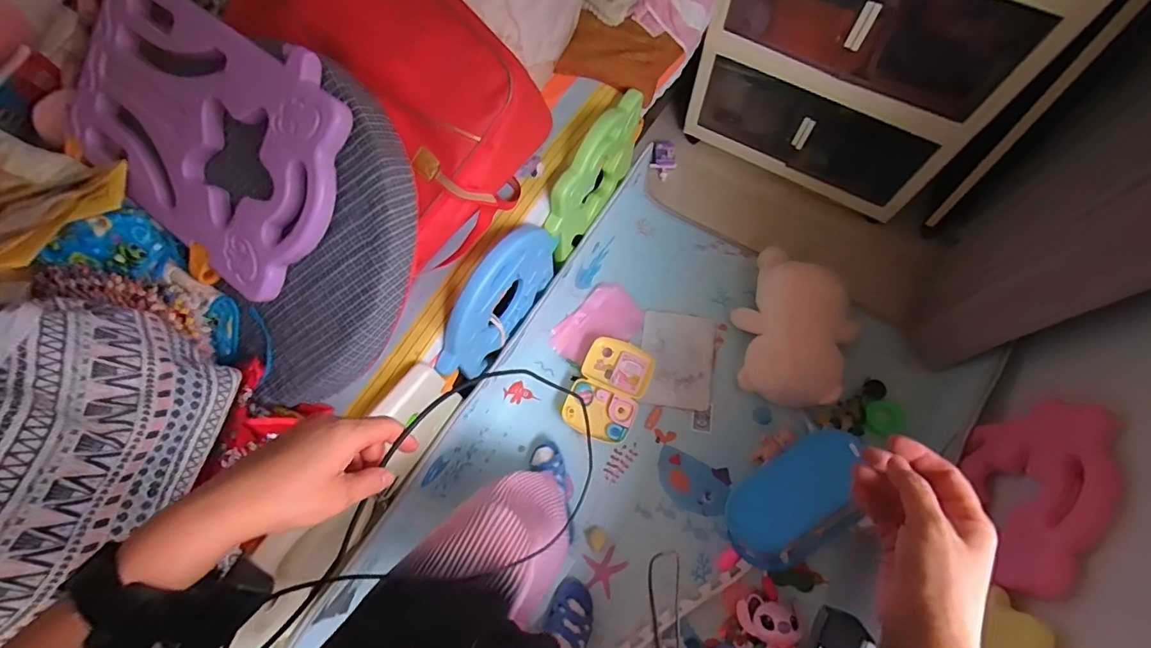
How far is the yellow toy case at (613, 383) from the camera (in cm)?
137.7
